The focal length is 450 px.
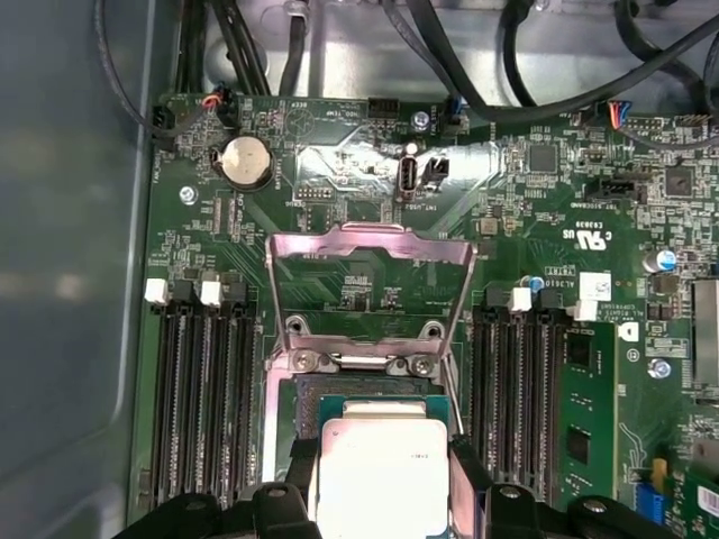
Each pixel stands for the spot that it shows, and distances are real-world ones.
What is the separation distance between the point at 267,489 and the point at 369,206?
11.4cm

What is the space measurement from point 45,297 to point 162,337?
5.5 cm

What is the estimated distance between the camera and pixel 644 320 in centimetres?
18.2

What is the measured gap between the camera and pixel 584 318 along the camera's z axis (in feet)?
0.529

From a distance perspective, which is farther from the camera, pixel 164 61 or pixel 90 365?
pixel 164 61

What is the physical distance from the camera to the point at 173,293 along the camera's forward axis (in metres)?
0.165

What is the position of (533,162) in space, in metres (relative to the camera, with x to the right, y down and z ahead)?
(0.074, -0.047, 0.186)

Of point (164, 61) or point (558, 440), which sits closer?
point (558, 440)

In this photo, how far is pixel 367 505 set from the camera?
14.3 centimetres

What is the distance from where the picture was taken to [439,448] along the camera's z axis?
14.6cm

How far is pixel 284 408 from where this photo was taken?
0.574ft

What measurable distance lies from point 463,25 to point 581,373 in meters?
0.161

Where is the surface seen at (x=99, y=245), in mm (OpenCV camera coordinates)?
(-89, -10, 152)

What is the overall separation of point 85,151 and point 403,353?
5.12 inches

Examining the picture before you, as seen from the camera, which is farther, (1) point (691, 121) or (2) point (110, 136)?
(1) point (691, 121)

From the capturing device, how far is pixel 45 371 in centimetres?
12.7

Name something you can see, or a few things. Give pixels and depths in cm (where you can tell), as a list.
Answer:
- cpu (382,478): 14.4 cm
- green circuit board (529,201): 18.5 cm
- cover (371,238)

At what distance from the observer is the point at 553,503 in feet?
0.561
